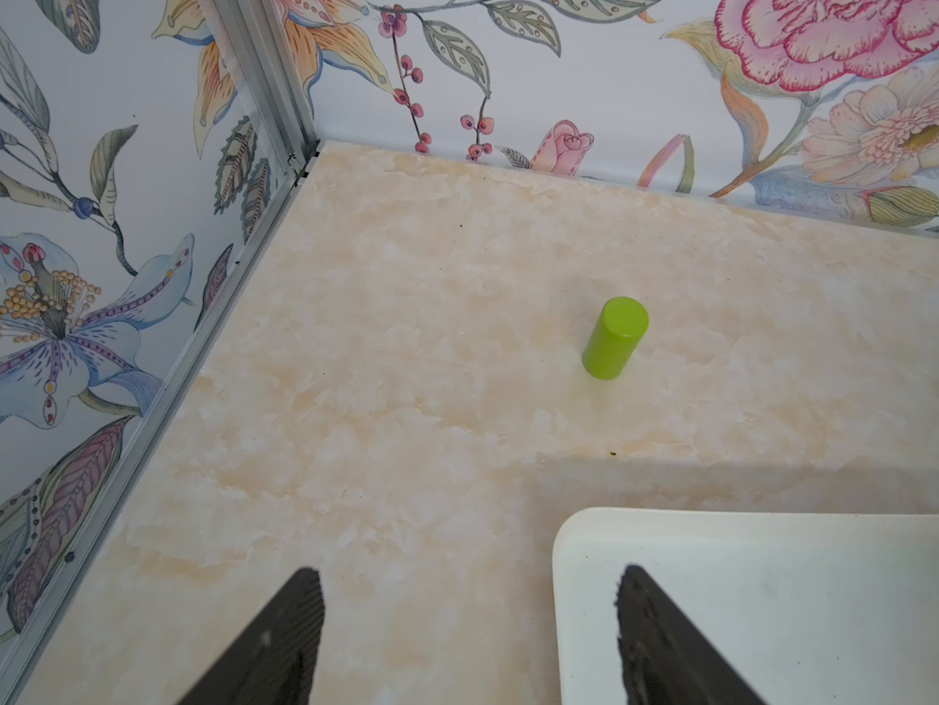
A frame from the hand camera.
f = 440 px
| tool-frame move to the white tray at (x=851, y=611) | 8.4 in right, then 5.9 in down, then 3.8 in forward |
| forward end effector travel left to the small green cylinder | 7.2 in |
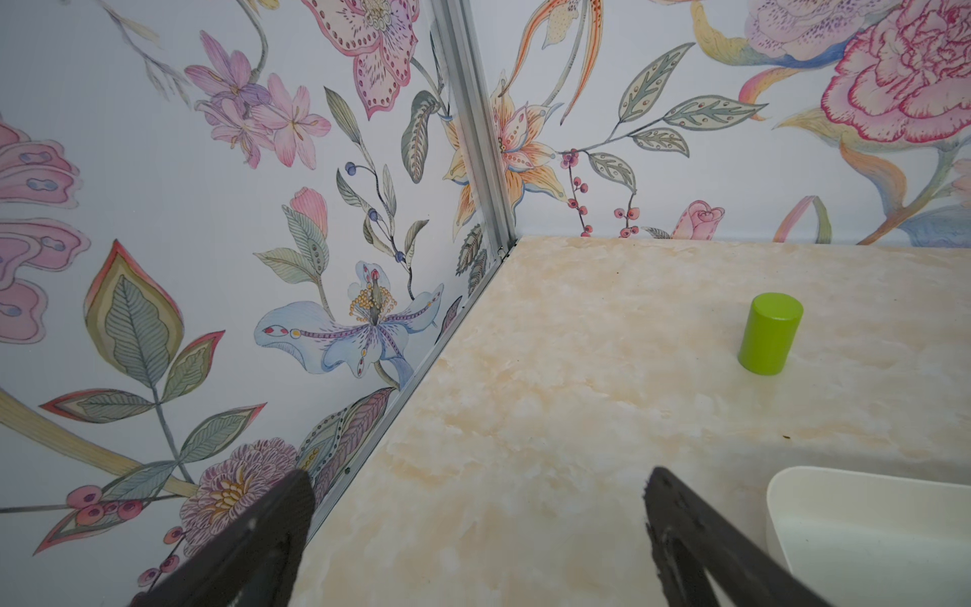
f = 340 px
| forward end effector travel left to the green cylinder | 5.9 in |
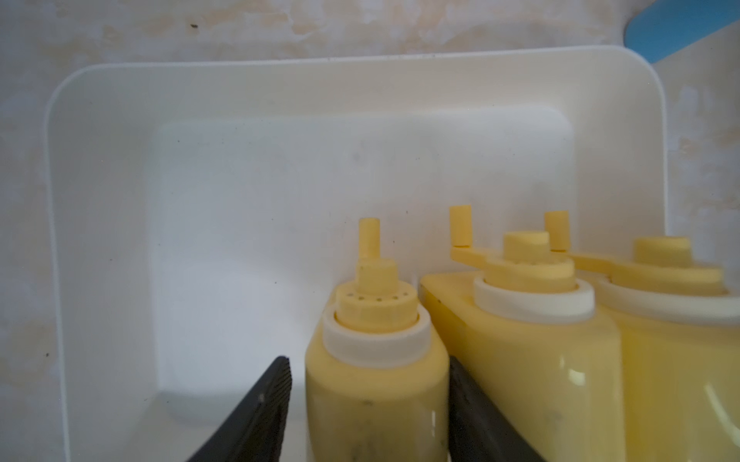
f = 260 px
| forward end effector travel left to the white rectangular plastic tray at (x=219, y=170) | 3.3 in |
